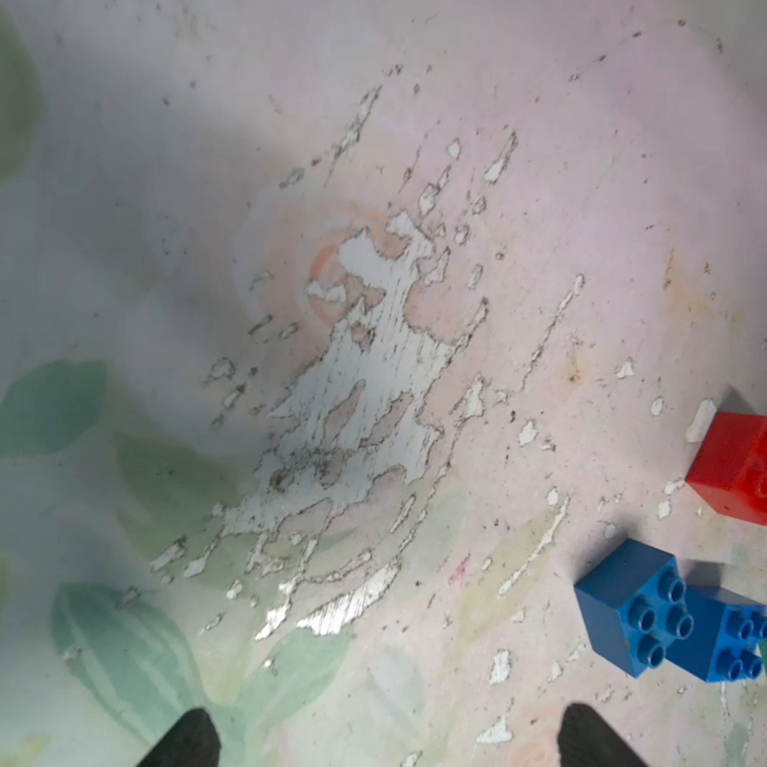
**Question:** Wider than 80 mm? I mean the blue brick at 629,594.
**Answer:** No.

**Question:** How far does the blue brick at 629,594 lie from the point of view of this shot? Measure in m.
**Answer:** 0.165 m.

